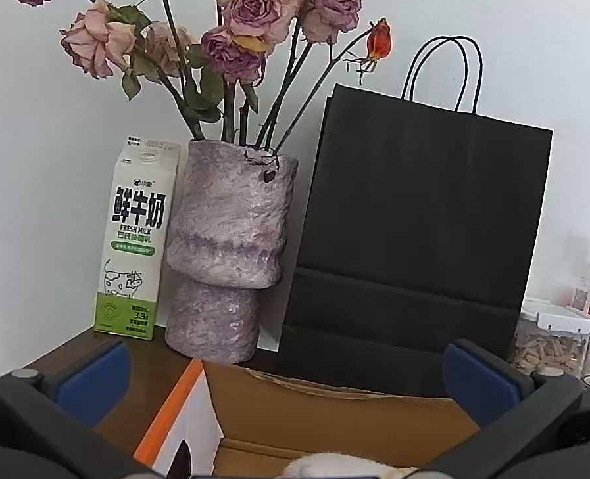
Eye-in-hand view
Find which of the spot at 318,405 and the spot at 433,238 lies farther from the camera.
spot at 433,238
Which has the larger distance to the camera, the spot at 27,144 or the spot at 553,474?
spot at 27,144
how much behind the spot at 275,424 is the spot at 516,202
I need it in cm. Just the number.
13.3
Please determine how far apart the spot at 275,424 and the spot at 553,474 are. I need it in cm. Just the number.
32.9
